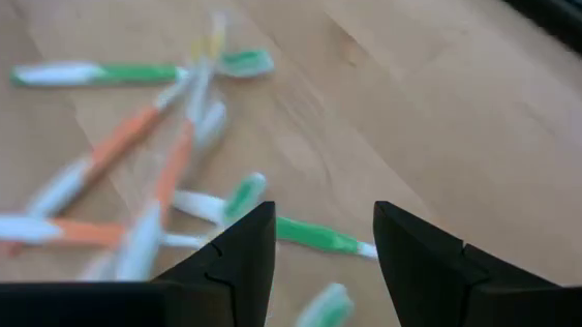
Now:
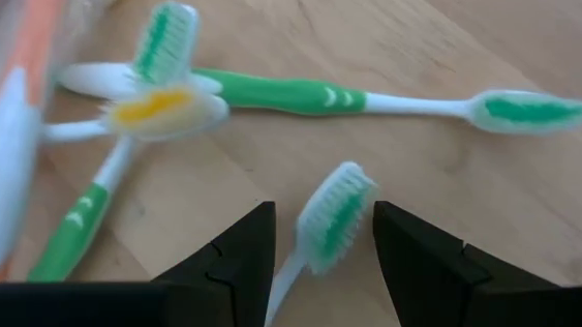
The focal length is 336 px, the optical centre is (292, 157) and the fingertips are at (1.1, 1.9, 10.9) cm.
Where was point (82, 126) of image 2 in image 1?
[186, 238]
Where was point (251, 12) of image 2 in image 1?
[296, 172]
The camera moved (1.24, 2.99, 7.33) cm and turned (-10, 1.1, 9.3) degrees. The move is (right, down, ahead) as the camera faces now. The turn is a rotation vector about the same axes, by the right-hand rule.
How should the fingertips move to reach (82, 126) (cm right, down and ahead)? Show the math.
Match in image 1: (186, 238)
Lens distortion: small
With the camera's turn undone = (186, 238) rotated by (10, -1.1, -9.3) degrees = (192, 194)
Disparity in x = 192 − 82 = 110 px
Pixels from centre = 192 − 292 = -100 px
Depth = (focal length × move right − pixels from centre × move ahead) / disparity = (336 × 1.24 − (-100) × 7.33) / 110 = (416.64 − (-733)) / 110 = 1149.64 / 110 = 10.5 cm
Right of the camera = (x − centre x) × depth / focal length = (82 − 292) × 10.5 / 336 = -6.6 cm
Down from the camera = (y − centre y) × depth / focal length = (126 − 157) × 10.5 / 336 = -1.0 cm
From the fingertips = (right, down, depth) − fingertips = (-6.6, -1.0, 10.5) − (1.1, 1.9, 10.9) = (-7.7, -2.9, -0.4) cm
Between the fingers? no
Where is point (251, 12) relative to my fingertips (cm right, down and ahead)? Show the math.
Match in image 1: (296, 172)
Lens distortion: small
With the camera's turn undone = (296, 172) rotated by (10, -1.1, -9.3) degrees = (287, 113)
Disparity in y = 113 − 12 = 101 px
Pixels from centre = 113 − 157 = -44 px
Depth = (focal length × move down − pixels from centre × move ahead) / disparity = (336 × 2.99 − (-44) × 7.33) / 101 = (1004.64 − (-322.52)) / 101 = 1327.16 / 101 = 13.1 cm
Right of the camera = (x − centre x) × depth / focal length = (251 − 292) × 13.1 / 336 = -1.6 cm
Down from the camera = (y − centre y) × depth / focal length = (12 − 157) × 13.1 / 336 = -5.7 cm
From the fingertips = (right, down, depth) − fingertips = (-1.6, -5.7, 13.1) − (1.1, 1.9, 10.9) = (-2.7, -7.6, 2.2) cm
Between the fingers? no
